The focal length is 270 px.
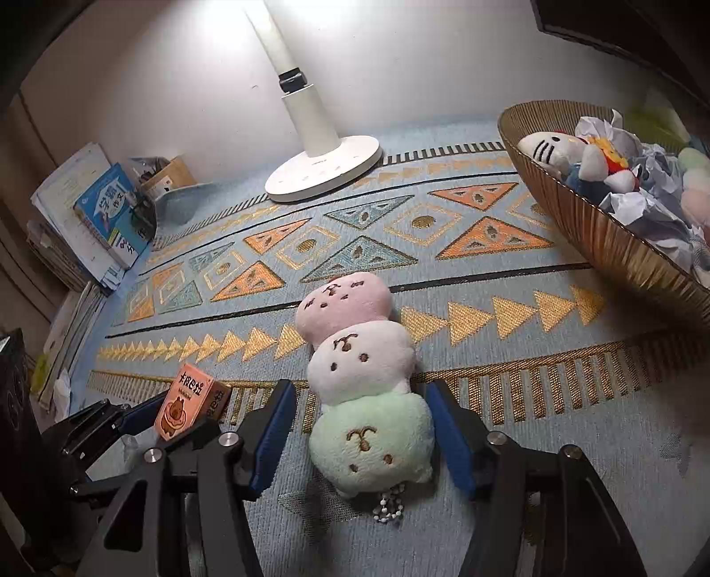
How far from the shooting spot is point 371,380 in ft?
0.35

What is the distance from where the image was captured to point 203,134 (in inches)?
13.36

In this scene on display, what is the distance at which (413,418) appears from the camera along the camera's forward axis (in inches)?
3.76

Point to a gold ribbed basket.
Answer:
[599, 235]

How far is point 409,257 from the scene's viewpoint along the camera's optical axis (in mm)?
177

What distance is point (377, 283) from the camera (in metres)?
0.14

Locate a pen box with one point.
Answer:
[102, 213]

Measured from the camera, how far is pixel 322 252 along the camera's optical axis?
0.21m

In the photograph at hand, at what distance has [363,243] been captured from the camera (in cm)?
20.1

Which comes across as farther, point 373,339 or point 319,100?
point 319,100

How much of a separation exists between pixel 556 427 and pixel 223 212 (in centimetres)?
44.0

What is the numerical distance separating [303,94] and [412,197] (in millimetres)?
200

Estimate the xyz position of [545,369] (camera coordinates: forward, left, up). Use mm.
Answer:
(107, -90, -26)

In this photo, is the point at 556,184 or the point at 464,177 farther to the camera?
the point at 464,177

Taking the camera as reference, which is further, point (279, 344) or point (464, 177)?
point (464, 177)

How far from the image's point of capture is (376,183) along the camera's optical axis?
251 mm

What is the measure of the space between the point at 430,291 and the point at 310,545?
0.495ft

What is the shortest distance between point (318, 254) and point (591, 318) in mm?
194

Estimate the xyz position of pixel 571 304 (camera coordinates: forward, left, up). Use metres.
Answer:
(0.119, -0.119, 0.006)
